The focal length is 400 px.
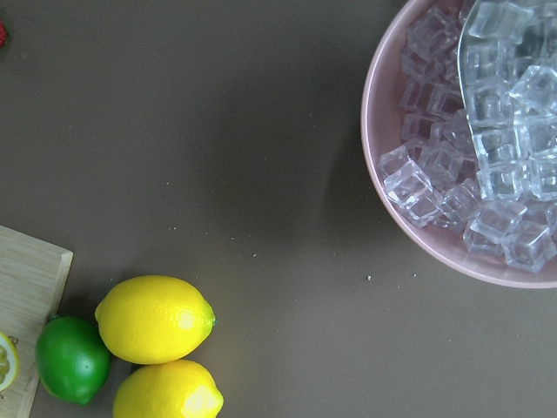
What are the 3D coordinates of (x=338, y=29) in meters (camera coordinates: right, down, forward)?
(0.049, -0.148, 0.334)

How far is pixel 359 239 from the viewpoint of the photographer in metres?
0.341

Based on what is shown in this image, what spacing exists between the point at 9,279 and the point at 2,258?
0.020 metres

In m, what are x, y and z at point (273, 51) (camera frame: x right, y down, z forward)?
(-0.005, -0.132, 0.340)

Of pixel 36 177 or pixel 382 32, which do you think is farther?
pixel 36 177

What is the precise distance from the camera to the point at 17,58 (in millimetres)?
358

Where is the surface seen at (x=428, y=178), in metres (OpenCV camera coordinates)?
(0.101, -0.019, 0.272)

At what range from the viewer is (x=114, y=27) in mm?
350

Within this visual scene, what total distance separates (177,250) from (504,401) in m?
0.306

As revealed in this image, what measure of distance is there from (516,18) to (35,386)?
18.49 inches

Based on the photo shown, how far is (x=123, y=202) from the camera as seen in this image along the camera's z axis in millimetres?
356

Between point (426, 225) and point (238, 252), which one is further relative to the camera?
point (238, 252)

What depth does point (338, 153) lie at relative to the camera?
33.9cm

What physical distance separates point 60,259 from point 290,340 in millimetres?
211

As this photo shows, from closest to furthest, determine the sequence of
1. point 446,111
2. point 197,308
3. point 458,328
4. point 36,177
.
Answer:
point 446,111
point 197,308
point 458,328
point 36,177

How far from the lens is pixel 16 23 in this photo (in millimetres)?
357

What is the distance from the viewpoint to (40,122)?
359 millimetres

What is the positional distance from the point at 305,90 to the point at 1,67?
274 mm

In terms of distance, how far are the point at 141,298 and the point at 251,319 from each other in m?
0.099

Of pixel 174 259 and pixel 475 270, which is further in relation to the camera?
pixel 174 259

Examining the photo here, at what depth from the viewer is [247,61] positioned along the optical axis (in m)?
0.342

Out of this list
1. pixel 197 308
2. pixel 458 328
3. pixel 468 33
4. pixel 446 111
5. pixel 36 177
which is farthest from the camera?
pixel 36 177

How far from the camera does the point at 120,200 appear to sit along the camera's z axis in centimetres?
35.6
